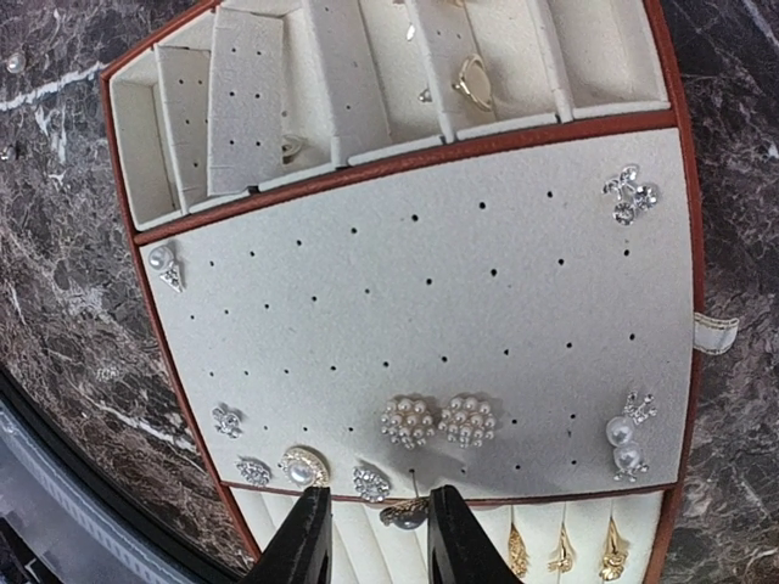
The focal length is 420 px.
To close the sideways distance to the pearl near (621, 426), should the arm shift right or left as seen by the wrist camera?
Right
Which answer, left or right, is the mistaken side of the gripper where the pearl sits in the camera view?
Left
